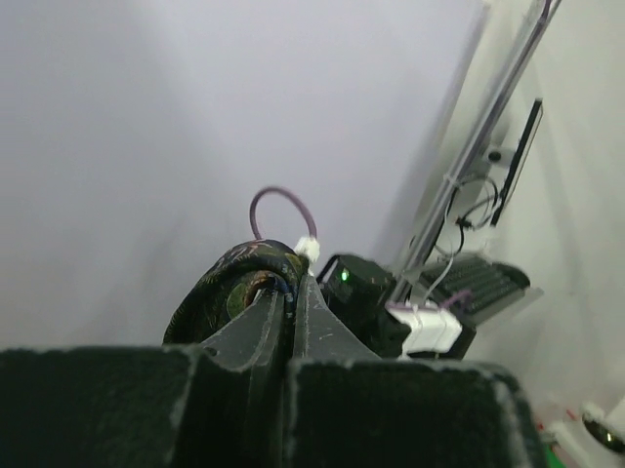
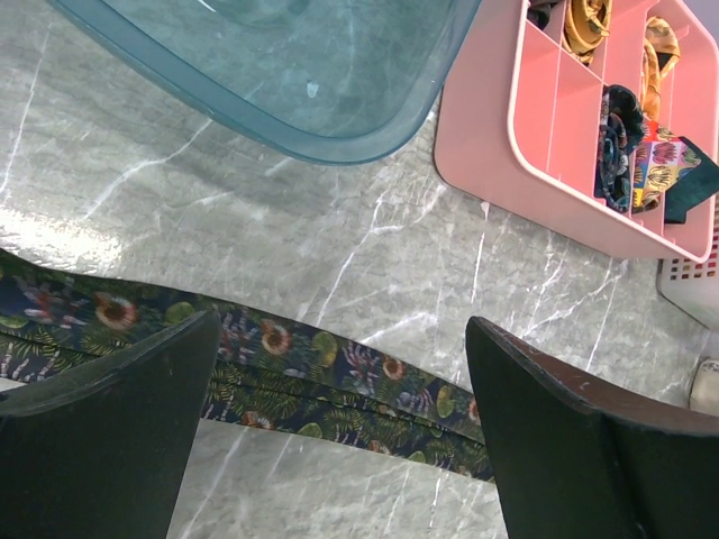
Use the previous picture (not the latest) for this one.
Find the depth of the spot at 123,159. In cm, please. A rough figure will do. Maybe 57cm.
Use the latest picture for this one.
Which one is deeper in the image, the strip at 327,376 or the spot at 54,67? The strip at 327,376 is the farther one.
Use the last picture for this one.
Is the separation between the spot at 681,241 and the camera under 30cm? no
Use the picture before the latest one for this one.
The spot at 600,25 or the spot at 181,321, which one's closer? Closer: the spot at 181,321
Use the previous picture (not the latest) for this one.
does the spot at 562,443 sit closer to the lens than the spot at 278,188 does no
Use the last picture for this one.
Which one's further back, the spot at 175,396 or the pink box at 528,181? The pink box at 528,181 sits farther back.
